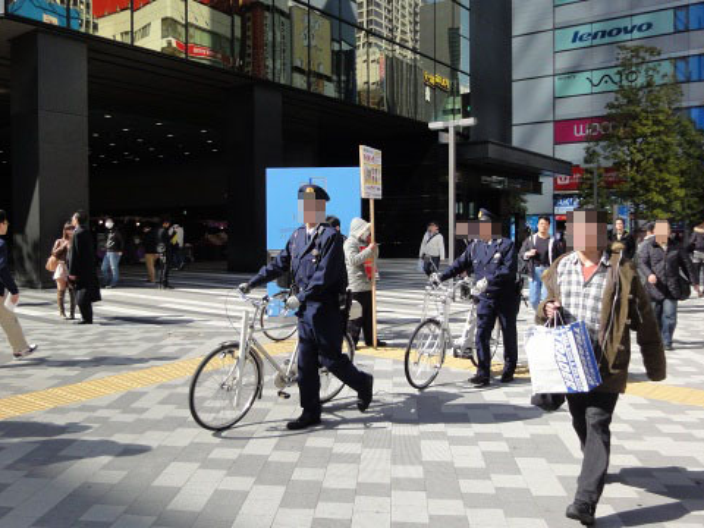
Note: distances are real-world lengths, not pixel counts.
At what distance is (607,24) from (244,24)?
134ft

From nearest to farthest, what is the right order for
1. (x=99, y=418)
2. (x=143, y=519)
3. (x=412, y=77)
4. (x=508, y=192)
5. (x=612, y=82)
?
(x=143, y=519)
(x=99, y=418)
(x=412, y=77)
(x=508, y=192)
(x=612, y=82)

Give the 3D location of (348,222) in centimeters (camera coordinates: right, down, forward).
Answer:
(-5, -59, 964)

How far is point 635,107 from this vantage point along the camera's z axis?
88.2 ft

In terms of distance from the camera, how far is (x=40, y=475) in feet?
13.7

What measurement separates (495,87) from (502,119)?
1892mm

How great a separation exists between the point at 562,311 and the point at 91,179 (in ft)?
159

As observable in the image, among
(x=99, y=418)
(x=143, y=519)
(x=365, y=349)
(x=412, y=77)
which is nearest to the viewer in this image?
(x=143, y=519)

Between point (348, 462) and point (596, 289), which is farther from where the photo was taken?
point (348, 462)

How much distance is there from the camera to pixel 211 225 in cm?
3923

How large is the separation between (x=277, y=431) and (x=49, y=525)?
6.45 ft

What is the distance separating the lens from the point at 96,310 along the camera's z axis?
41.5ft

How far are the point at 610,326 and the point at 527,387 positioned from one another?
3.29 m

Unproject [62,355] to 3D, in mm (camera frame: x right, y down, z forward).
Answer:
(-3450, 1092, 8043)

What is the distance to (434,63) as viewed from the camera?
2940 centimetres

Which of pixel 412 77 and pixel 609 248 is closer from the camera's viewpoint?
pixel 609 248

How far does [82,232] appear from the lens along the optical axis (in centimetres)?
1012

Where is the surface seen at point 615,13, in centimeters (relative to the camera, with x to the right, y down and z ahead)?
(1964, -1868, 5197)

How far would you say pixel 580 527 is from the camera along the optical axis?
3.53m

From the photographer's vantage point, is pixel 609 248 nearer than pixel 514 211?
Yes

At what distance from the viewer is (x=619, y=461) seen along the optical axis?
456 cm

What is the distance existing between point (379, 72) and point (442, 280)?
20.6 metres

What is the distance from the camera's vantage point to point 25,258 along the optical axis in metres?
16.2
